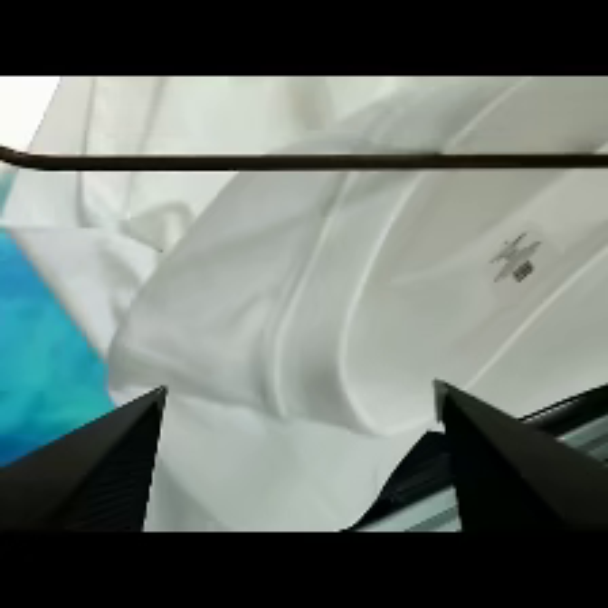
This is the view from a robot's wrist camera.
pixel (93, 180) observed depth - 35.7 cm
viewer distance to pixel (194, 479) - 37.0 cm
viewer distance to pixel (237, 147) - 39.6 cm
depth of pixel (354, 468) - 41.9 cm
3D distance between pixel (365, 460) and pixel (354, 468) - 1.0 cm
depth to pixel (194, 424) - 37.3 cm
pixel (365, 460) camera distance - 42.3 cm
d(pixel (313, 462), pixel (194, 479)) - 7.7 cm
